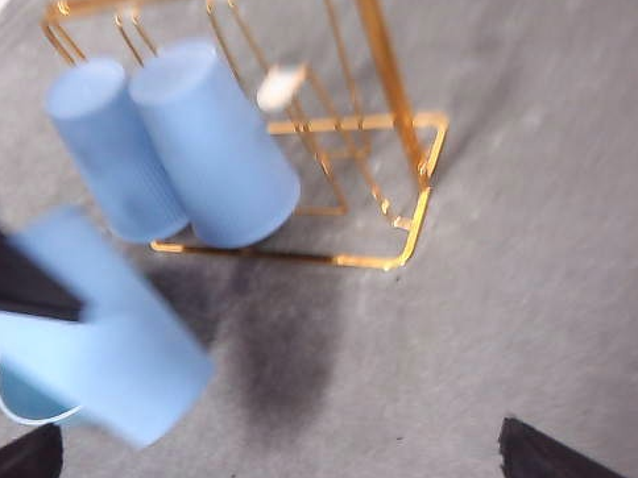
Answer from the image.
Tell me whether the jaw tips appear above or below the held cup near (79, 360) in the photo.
below
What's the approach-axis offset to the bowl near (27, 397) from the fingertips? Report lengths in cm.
around 26.0 cm
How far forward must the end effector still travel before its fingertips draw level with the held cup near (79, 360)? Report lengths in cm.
around 11.1 cm
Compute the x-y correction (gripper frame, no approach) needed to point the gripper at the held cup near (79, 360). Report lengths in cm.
left by 8.2 cm; down by 3.8 cm
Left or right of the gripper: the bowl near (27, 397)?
left
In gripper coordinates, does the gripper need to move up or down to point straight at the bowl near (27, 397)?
down
